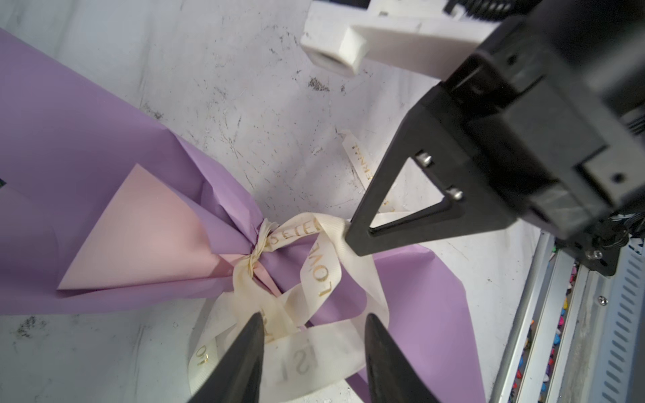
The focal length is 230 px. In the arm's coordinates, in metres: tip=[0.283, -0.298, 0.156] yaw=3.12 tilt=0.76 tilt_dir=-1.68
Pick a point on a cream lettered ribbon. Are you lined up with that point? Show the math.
Cream lettered ribbon: pixel (324, 265)
Going straight down, the gripper lands at: (308, 314)
Error right in the picture ≈ 0.009 m
Error up in the picture ≈ 0.025 m
Picture right, in the arm's axes = (cos(yaw), sin(yaw)) = (cos(3.12), sin(3.12)) = (-1.000, 0.022)
Picture up, in the arm's axes = (-sin(yaw), cos(yaw)) = (-0.022, -1.000)
Move = error right × picture right + error up × picture up = 0.009 × (-1.000, 0.022) + 0.025 × (-0.022, -1.000) = (-0.010, -0.025) m
Target = tip + move = (0.283, -0.298) + (-0.010, -0.025) = (0.273, -0.323) m
Length of the move = √((-0.010)² + (-0.025)²) = 0.027 m
Lined up (within 0.02 m)? 0.027 ≥ 0.02, so no
